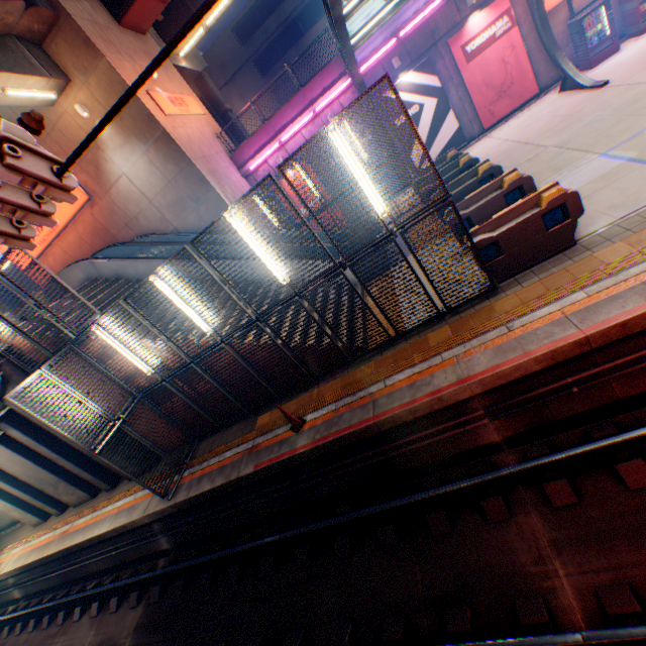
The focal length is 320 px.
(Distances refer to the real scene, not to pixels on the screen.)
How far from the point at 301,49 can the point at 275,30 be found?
285 centimetres

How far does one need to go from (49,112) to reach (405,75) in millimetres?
15903

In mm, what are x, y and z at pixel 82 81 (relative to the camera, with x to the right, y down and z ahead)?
(-9736, -9776, 13062)

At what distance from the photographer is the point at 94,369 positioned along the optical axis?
9.99 meters

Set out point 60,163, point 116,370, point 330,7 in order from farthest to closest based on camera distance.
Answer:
1. point 116,370
2. point 330,7
3. point 60,163

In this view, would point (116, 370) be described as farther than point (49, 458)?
No

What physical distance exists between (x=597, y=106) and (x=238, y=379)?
15.0 metres

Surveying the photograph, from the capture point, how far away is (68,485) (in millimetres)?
12750

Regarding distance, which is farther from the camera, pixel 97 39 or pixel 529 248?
pixel 97 39

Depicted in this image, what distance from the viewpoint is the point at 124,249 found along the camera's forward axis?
1423cm

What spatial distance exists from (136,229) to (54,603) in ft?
49.6

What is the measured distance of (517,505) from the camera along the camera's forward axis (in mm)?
5191

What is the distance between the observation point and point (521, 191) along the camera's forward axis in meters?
8.20

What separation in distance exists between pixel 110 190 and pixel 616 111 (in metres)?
19.9

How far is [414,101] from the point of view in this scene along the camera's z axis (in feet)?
52.2

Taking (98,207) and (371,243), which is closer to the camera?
(371,243)

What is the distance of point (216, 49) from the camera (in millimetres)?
31875

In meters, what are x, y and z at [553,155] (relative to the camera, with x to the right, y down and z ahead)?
(7.41, -5.37, 10.38)

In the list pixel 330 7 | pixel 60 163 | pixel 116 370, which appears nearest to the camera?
pixel 60 163

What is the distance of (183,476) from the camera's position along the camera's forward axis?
9930 mm

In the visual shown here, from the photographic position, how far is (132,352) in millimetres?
9102

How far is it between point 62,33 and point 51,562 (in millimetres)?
20193

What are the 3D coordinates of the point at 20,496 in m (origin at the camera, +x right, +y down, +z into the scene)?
(-12.65, 7.24, 13.52)
